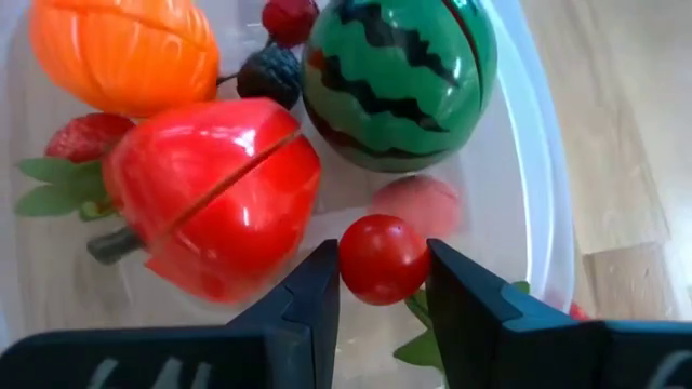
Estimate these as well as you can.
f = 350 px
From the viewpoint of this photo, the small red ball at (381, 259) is 9 cm away.
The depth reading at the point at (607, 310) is 15 cm.
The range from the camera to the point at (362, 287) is 9 cm.
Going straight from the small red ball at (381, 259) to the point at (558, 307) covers 10 cm.
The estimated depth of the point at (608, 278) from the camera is 15 cm.
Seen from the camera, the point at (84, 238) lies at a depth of 13 cm.
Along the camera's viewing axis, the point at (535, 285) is 15 cm out.
